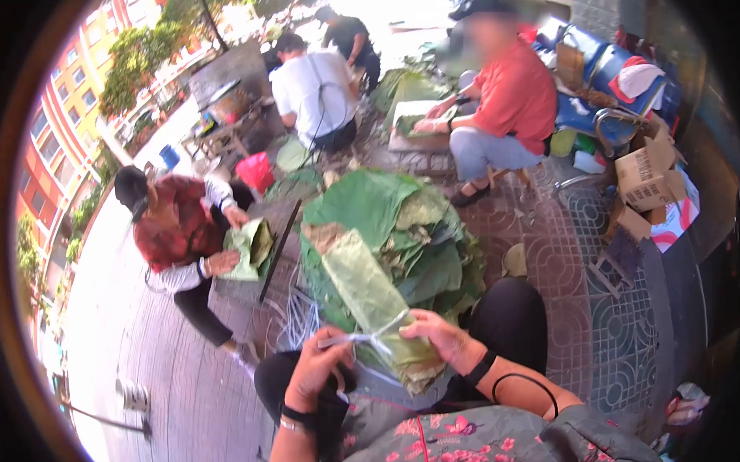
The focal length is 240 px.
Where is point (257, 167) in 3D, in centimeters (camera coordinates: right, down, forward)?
(-77.2, -43.4, 149.5)

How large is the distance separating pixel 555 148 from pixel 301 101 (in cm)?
154.0

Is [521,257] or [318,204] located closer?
[318,204]

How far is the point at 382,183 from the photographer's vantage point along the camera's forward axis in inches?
28.59

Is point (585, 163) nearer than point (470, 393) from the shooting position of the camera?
No

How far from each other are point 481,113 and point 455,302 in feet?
2.354

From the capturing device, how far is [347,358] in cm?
37.2

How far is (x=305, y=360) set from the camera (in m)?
0.342

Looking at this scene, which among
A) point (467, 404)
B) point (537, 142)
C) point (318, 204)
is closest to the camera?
point (467, 404)

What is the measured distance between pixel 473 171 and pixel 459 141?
153mm

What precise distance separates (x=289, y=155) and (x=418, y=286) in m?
1.499

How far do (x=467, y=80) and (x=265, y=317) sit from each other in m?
1.607

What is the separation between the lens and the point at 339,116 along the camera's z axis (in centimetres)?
115.6

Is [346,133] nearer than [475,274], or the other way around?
[475,274]

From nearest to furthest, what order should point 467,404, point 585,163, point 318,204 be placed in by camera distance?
point 467,404 < point 318,204 < point 585,163

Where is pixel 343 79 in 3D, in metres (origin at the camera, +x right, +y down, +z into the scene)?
(-0.143, -0.761, 1.046)

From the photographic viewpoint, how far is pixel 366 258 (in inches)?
17.05

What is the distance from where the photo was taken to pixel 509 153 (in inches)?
32.91

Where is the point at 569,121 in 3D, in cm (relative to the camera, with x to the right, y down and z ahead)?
(90.1, -50.9, 73.6)

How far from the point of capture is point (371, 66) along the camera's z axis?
6.036 ft

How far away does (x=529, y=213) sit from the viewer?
1033mm

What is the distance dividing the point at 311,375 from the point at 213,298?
1.230 metres

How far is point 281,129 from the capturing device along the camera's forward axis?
79.99 inches
